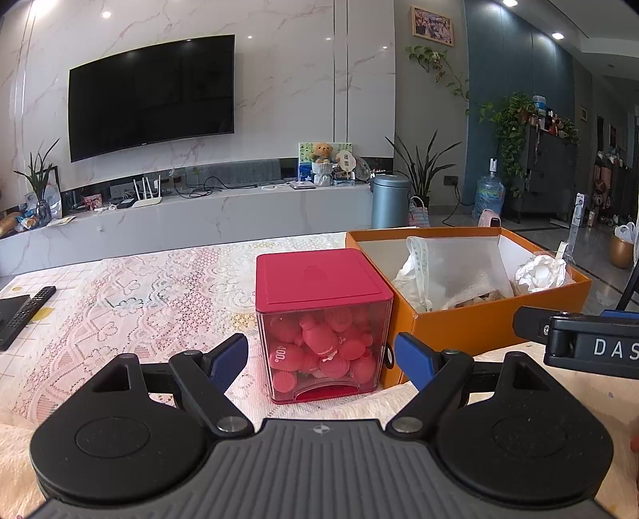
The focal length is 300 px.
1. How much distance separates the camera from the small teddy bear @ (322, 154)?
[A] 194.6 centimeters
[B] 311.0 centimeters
[A]
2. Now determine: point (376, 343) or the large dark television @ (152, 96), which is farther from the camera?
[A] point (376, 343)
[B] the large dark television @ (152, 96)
[B]
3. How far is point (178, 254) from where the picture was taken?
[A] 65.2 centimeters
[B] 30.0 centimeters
[A]
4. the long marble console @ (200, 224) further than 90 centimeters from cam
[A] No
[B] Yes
[B]
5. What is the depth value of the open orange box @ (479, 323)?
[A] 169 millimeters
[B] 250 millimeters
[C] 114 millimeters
[B]
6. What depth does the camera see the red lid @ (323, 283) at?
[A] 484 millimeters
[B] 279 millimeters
[B]
